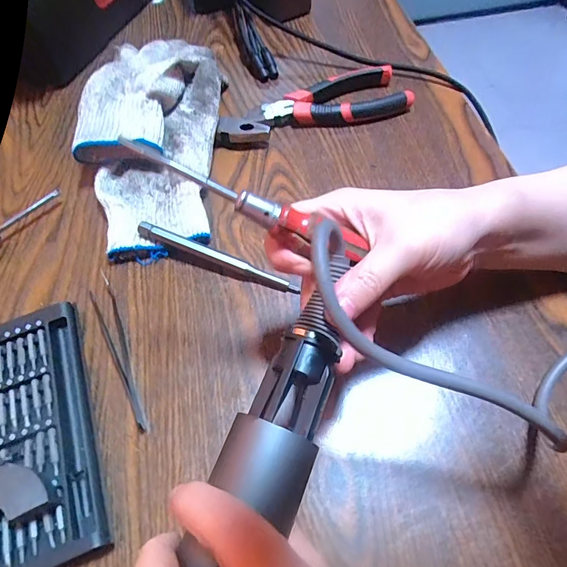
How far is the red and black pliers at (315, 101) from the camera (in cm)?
39.9
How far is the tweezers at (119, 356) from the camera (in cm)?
28.0
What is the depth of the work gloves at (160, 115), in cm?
35.5
